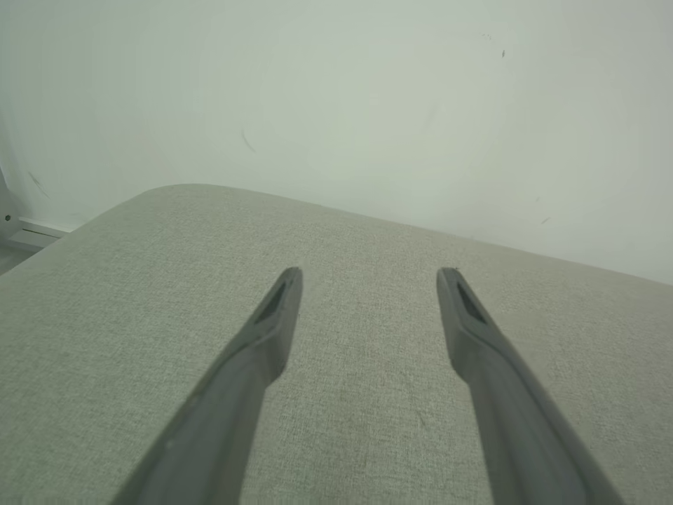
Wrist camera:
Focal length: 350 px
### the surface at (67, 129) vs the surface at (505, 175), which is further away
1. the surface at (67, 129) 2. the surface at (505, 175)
1

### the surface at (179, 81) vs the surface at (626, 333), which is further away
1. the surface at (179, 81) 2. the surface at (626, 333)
1

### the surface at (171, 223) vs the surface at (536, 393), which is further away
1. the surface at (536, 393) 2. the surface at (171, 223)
2

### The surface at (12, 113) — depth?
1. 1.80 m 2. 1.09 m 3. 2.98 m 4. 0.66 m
4

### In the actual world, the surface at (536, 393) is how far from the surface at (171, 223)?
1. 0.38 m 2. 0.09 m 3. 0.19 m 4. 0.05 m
1

